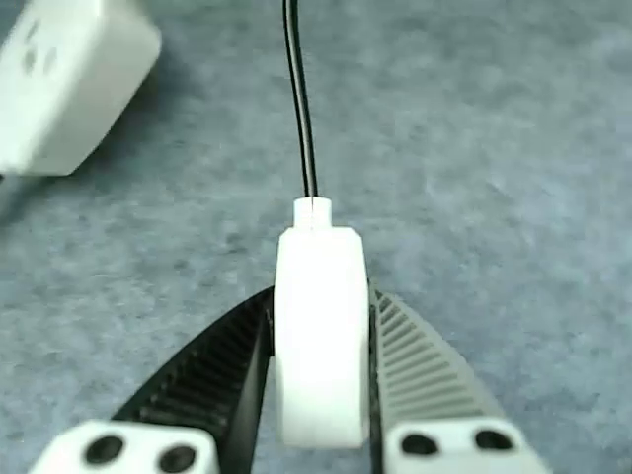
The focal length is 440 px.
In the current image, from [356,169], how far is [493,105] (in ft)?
0.149

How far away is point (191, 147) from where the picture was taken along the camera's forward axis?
13.9 centimetres

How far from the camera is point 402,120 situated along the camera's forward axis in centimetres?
13.8

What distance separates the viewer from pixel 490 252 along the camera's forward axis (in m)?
0.149

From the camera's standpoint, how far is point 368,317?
4.60 inches

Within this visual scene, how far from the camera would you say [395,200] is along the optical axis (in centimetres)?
14.4

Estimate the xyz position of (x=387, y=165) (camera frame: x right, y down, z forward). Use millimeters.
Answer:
(23, -23, 141)

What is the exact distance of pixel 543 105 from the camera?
0.137 m

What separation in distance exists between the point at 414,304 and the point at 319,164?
0.058m

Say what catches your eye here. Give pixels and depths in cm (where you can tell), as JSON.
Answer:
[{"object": "white plug", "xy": [317, 325], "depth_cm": 11.2}, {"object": "white outlet socket", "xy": [70, 78]}]

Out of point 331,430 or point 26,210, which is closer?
point 331,430

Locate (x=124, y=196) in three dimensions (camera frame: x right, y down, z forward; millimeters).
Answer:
(-61, -13, 143)

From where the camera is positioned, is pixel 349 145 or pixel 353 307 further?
pixel 349 145

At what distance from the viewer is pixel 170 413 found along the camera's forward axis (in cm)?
8.3

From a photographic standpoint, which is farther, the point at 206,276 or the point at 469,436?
the point at 206,276

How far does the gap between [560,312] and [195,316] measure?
127 mm

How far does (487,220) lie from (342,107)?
60 mm

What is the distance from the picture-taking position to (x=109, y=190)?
0.143m
